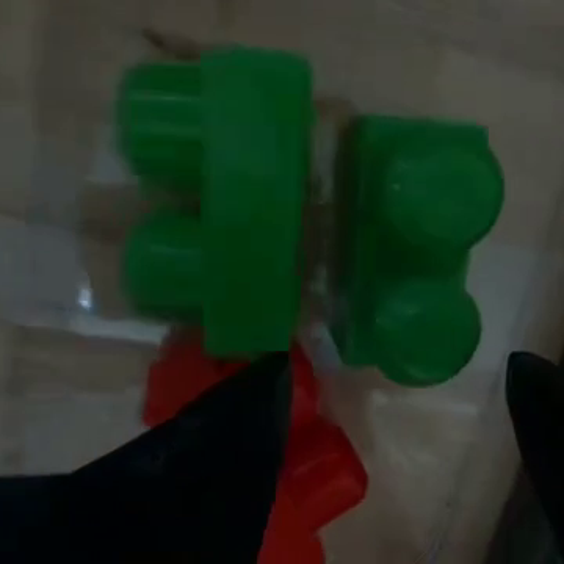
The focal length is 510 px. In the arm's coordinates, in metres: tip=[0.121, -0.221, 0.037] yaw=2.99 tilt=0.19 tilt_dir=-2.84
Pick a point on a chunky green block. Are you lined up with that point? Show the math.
Chunky green block: at (422, 182)
Where the gripper would land: (400, 363)
Gap right in the picture ~ 0.003 m
Gap up in the picture ~ 0.040 m
Picture right, in the arm's axes = (cos(yaw), sin(yaw)) = (cos(2.99), sin(2.99)) = (-0.989, 0.151)
Picture up, in the arm's axes = (-sin(yaw), cos(yaw)) = (-0.151, -0.989)
Move = gap right * picture right + gap up * picture up = 0.003 * (-0.989, 0.151) + 0.040 * (-0.151, -0.989) = (-0.009, -0.039) m
Target = tip + move = (0.121, -0.221) + (-0.009, -0.039) = (0.112, -0.260) m
Distance to move = sqrt((-0.009)**2 + (-0.039)**2) = 0.040 m
Lined up (within 0.02 m)? 0.040 >= 0.02, so no
